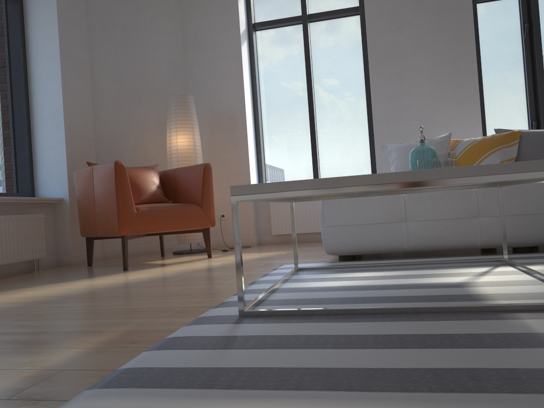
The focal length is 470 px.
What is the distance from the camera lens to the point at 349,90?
5.20 m

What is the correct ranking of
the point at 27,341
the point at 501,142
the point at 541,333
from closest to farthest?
the point at 541,333
the point at 27,341
the point at 501,142

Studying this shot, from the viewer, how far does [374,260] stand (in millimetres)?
2976

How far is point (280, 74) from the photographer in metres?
5.37

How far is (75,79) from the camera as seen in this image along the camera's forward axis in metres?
4.35

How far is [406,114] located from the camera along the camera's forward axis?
15.2 feet

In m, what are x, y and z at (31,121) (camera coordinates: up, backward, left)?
(0.74, -4.22, 2.16)

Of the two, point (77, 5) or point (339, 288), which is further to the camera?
point (77, 5)

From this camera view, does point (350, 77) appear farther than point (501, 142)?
Yes

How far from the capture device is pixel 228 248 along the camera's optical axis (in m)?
4.91

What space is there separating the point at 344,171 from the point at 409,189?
2.89 metres

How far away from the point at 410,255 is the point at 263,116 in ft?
9.46

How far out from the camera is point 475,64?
448 cm

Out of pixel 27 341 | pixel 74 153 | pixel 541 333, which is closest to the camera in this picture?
pixel 541 333

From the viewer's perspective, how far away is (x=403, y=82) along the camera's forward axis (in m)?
4.63

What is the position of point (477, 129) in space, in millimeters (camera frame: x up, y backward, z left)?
(709, -4476, -1951)

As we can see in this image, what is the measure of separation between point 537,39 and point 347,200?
321 centimetres

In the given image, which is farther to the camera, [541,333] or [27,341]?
[27,341]

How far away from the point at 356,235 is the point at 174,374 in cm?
203

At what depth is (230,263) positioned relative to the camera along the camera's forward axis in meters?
3.36

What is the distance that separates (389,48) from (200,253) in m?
2.73

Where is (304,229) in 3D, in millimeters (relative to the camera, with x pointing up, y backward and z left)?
(-261, -4880, -333)

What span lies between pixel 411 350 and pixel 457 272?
121 cm
